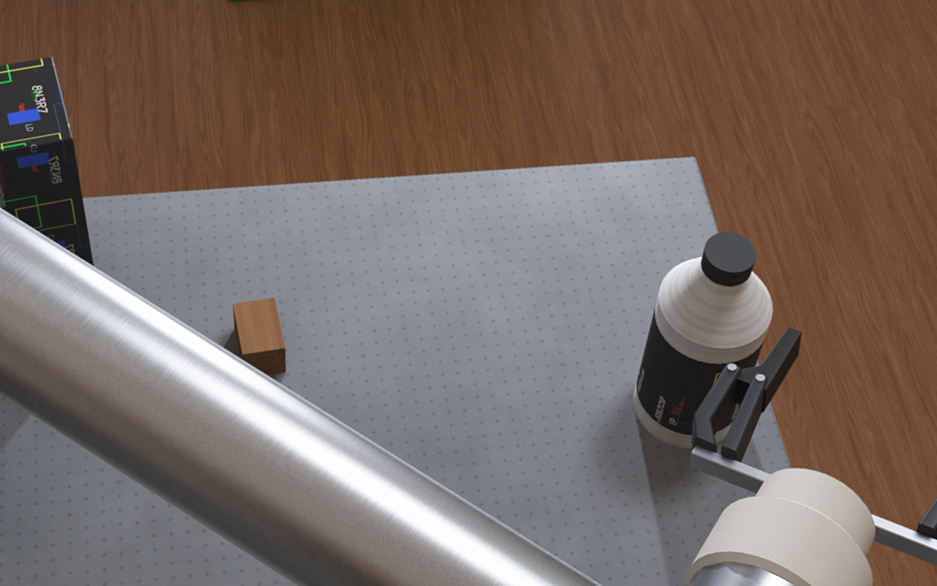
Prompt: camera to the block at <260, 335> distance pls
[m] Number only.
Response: 1.097

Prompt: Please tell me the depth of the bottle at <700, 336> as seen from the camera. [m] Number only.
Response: 1.012

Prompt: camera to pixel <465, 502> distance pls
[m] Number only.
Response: 0.730

